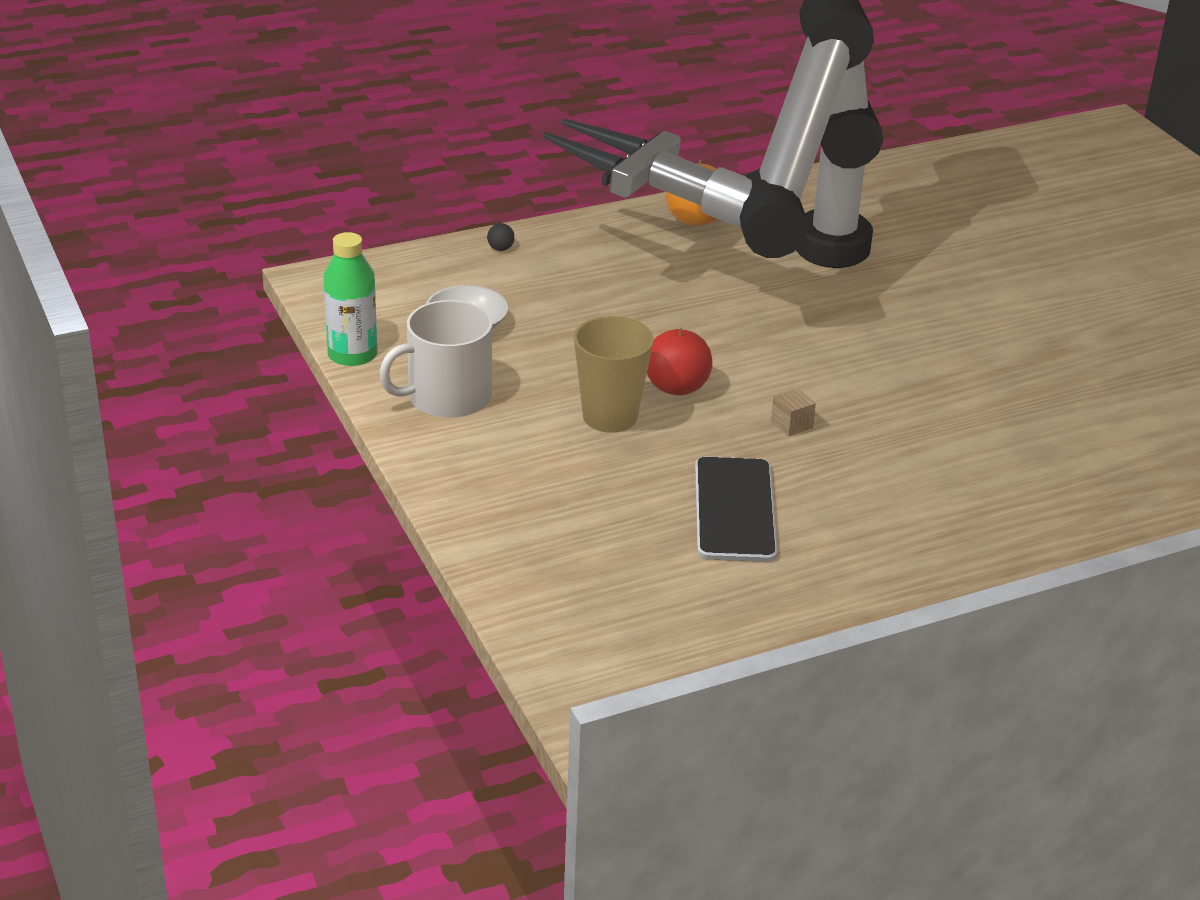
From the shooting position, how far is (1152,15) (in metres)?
4.641

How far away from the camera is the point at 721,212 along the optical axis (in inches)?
84.49

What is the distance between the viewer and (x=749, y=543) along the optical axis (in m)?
1.908

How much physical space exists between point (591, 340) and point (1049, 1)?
298.2 cm

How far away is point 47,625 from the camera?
1694 mm

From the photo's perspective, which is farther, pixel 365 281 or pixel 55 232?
pixel 55 232

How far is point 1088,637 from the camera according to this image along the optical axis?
69.74 inches

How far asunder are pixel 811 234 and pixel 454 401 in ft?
1.705

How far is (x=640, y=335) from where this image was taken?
2051 millimetres

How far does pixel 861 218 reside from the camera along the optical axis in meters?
2.366

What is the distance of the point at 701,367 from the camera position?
2.084 m

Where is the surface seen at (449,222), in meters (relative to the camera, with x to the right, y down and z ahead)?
(-0.282, -0.427, 3.763)

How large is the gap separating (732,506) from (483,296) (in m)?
0.442

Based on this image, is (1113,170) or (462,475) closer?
(462,475)

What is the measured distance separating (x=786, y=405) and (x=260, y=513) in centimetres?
121.6

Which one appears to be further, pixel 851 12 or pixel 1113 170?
pixel 1113 170

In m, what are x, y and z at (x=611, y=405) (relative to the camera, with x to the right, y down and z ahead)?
(0.012, -0.045, 2.035)
